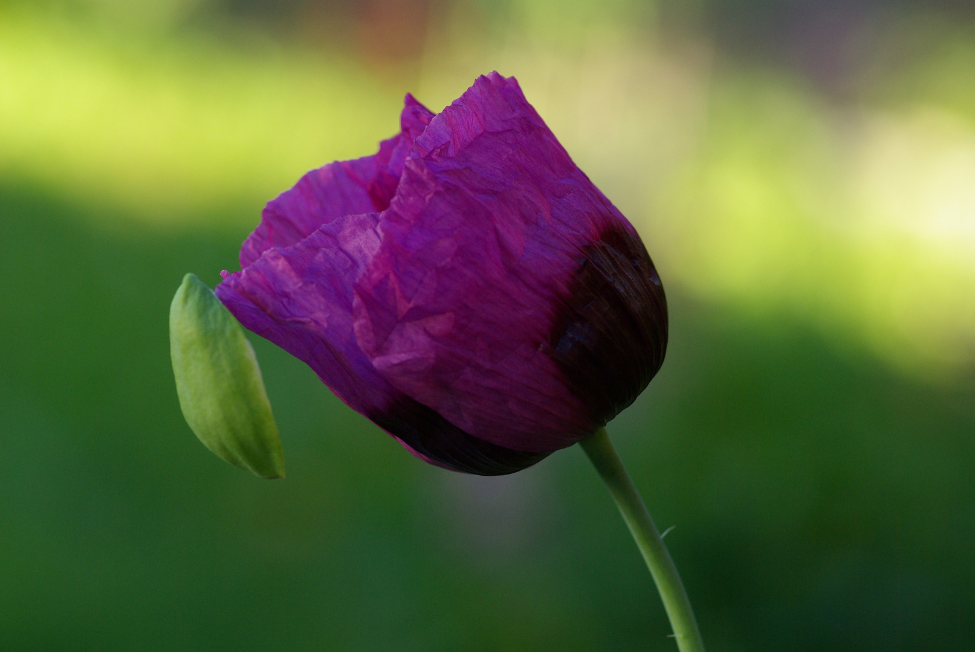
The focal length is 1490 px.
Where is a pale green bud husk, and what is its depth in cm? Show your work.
Location: (220, 383)
Edge pixels: (184, 278), (262, 476)
Span in the image = √((262 - 184)² + (476 - 278)²) = 213 px
True span ≈ 2.4 cm
Distance = focal length · true span / span in the image = 1490 · 2.4 / 213 = 16.8 cm
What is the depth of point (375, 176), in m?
0.213
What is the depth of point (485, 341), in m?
0.176
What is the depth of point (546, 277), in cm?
18.3
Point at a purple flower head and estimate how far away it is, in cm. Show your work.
Location: (458, 286)
Edge pixels: (263, 220), (661, 352)
Span in the image = √((661 - 263)² + (352 - 220)²) = 419 px
True span ≈ 5.1 cm
Distance = focal length · true span / span in the image = 1490 · 5.1 / 419 = 18.1 cm
